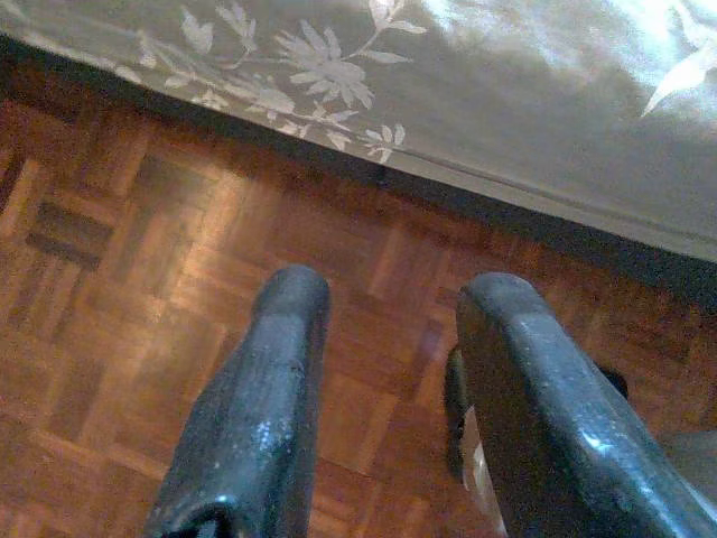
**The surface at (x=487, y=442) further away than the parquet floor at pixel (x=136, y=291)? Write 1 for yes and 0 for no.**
0

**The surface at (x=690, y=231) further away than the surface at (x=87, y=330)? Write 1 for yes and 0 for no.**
0

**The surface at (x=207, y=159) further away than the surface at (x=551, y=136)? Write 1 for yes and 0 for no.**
1

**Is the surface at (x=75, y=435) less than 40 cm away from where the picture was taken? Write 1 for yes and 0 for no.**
0

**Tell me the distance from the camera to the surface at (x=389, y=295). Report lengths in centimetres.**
roughly 67.4 cm

